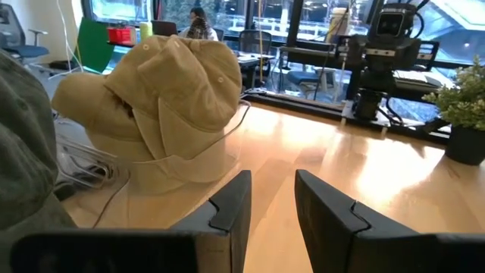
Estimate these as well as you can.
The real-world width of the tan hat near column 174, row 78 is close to 23.4 cm.
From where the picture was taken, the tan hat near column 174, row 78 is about 28.8 cm away.
